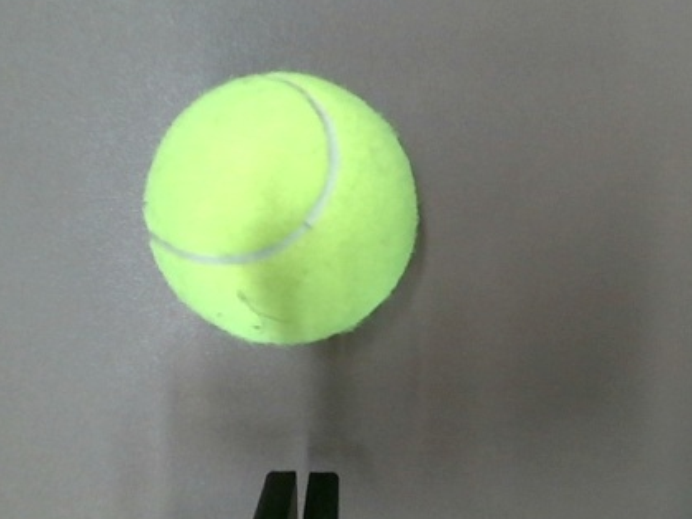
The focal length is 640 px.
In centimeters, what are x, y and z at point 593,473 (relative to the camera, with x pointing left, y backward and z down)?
(-7.3, -18.8, 6.3)

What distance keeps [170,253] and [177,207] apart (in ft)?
0.035

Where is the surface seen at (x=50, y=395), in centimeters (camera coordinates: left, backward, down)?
(8.6, -18.3, 3.9)

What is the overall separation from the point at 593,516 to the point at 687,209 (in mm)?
95

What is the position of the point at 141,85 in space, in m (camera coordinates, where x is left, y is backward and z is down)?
(0.058, -0.180, -0.049)

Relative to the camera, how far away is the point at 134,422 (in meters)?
0.184

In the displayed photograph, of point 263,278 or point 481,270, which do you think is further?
point 481,270

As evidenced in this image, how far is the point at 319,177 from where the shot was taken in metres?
0.129

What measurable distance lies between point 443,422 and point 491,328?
3.1cm

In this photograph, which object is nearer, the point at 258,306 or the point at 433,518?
the point at 258,306

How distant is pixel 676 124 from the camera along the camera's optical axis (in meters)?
0.185

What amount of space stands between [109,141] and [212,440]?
0.090 metres

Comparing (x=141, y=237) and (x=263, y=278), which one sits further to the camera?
(x=141, y=237)

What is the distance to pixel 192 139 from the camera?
13.3cm

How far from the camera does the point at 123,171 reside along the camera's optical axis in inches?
7.13

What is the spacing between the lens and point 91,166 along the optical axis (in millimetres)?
181

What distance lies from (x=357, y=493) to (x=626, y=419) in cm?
8.2

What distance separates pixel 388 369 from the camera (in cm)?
18.5

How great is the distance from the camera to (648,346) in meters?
0.187

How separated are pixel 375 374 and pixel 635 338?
0.077 metres

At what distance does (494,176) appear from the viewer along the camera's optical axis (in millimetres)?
184
